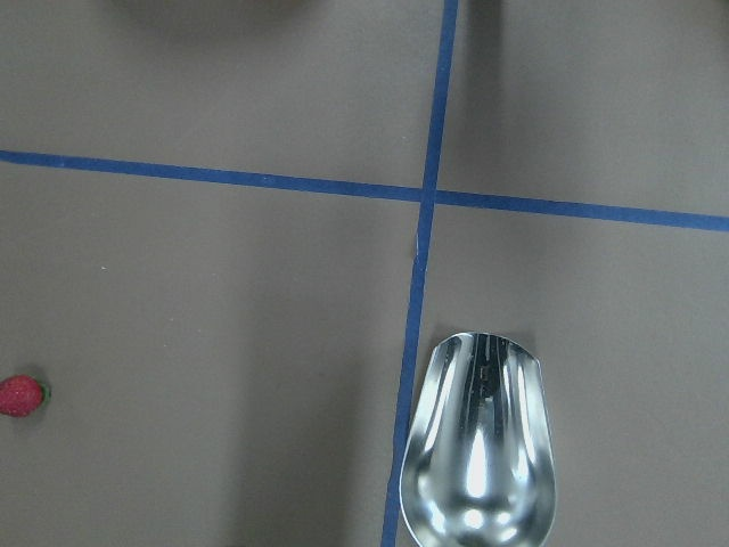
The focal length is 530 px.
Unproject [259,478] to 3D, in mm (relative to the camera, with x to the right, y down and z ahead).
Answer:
(-78, 151, 385)

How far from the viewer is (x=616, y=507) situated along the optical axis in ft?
1.173

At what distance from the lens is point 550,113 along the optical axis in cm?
37.7

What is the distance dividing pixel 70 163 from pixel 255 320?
19.6cm

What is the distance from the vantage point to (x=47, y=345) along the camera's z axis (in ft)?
1.338

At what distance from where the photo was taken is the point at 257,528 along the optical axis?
0.383 meters

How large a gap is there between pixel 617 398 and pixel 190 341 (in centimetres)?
30.9

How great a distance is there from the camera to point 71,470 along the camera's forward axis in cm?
40.0

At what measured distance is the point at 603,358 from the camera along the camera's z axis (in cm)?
36.4

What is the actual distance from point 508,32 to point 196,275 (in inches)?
11.51

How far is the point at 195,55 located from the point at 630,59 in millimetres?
323

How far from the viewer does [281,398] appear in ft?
1.268

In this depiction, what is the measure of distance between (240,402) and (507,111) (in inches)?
11.37

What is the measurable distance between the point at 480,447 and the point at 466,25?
300 mm

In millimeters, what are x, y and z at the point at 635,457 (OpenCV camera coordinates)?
(183, 127, 358)

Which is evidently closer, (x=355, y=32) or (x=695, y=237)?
(x=695, y=237)

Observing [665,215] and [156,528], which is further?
[156,528]

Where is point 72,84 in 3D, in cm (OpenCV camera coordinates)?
(-23.4, -14.9, 41.9)

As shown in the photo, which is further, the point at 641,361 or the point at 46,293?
the point at 46,293

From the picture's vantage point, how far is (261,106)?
0.401 metres

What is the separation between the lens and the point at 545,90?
379 millimetres
